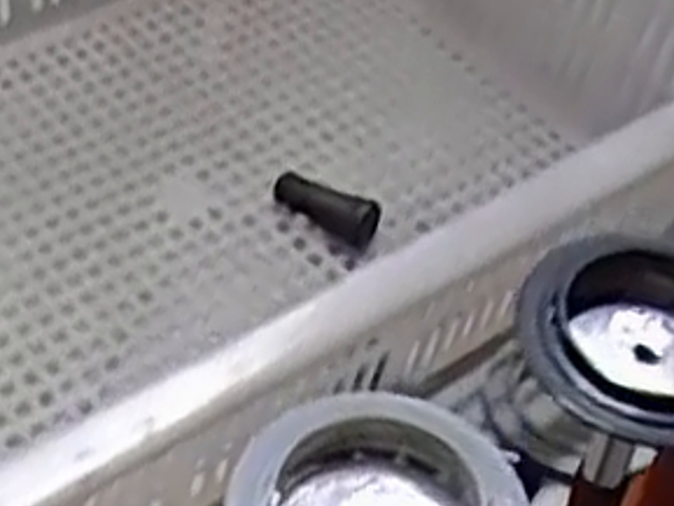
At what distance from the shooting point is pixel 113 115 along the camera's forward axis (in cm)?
77.1

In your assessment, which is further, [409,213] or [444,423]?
[409,213]

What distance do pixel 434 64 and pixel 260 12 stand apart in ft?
0.324

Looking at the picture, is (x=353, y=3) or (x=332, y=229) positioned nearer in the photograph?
(x=332, y=229)

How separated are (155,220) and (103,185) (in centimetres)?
4.0

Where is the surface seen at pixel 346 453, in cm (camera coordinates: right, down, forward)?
(0.2, 5.9, 46.0)

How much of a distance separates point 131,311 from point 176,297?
0.022 metres

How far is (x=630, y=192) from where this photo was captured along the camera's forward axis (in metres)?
0.602

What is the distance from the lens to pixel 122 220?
0.732 metres

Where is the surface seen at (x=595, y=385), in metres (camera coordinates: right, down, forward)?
(0.075, 0.039, 0.463)

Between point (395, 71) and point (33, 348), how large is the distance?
24.8 centimetres

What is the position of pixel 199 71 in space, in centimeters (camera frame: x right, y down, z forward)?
(-7.1, -9.4, 79.0)

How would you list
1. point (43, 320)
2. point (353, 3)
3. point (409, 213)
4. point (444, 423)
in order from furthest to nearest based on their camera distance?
1. point (353, 3)
2. point (409, 213)
3. point (43, 320)
4. point (444, 423)

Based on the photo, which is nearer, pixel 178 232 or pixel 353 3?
pixel 178 232

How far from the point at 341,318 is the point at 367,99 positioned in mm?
262

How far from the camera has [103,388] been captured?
2.173 feet

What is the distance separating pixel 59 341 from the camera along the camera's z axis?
0.675 meters

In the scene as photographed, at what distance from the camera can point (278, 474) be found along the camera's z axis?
17.04 inches

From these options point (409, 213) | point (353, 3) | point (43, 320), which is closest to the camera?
point (43, 320)

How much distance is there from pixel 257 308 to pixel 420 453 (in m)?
0.256

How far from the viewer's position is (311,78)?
807 millimetres

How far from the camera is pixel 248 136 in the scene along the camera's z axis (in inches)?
30.16

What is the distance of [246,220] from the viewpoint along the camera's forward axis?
73.3 centimetres
